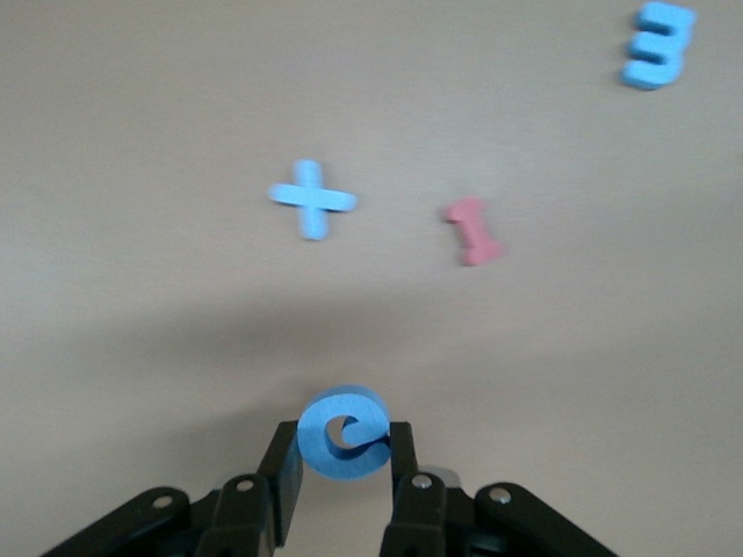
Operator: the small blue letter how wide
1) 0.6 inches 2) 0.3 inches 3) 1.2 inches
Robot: 3
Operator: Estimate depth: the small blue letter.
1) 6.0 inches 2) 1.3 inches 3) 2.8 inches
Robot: 1
